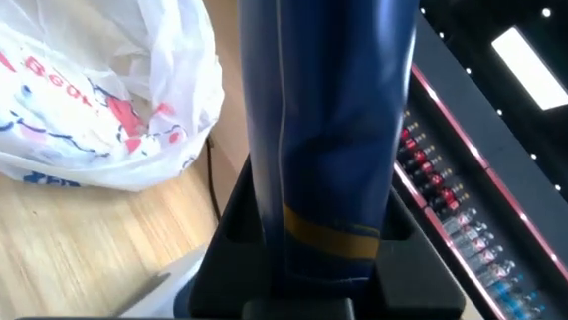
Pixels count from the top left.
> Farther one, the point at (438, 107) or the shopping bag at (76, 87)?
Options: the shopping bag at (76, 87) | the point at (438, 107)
the point at (438, 107)
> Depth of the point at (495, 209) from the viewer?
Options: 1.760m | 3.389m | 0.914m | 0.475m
1.760m
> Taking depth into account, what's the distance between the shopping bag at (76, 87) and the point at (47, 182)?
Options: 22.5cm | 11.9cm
11.9cm
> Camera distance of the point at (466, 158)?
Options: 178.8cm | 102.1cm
178.8cm
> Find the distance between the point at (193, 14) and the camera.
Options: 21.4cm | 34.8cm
34.8cm
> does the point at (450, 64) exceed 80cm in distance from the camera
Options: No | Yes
Yes
